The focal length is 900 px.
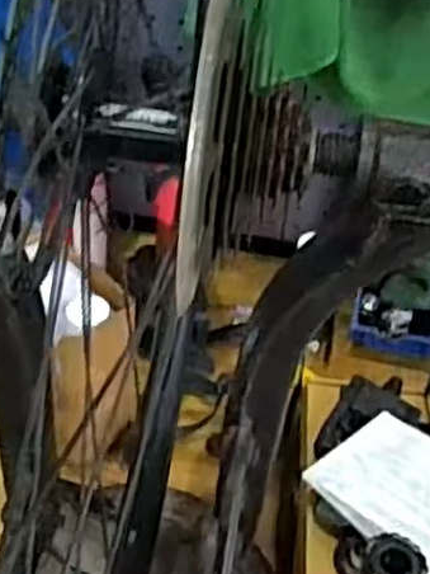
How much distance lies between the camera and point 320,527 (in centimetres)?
76.6

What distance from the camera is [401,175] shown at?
0.366 m

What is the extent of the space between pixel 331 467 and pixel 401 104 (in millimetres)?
340

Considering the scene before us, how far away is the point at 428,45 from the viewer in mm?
803

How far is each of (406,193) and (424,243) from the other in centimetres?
4.2

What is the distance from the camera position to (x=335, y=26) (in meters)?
0.771

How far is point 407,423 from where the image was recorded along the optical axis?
80.5cm

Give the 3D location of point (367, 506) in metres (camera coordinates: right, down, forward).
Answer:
(0.122, 0.173, 0.731)

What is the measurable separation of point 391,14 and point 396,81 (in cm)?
6.4

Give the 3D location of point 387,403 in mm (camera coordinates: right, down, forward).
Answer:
(160, 107, 843)

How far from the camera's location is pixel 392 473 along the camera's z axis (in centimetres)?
75.9

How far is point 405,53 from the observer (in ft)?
2.658

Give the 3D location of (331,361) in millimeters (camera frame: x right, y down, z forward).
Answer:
(127, 80, 988)

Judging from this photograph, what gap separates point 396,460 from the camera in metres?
0.769

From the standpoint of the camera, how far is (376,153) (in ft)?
1.215
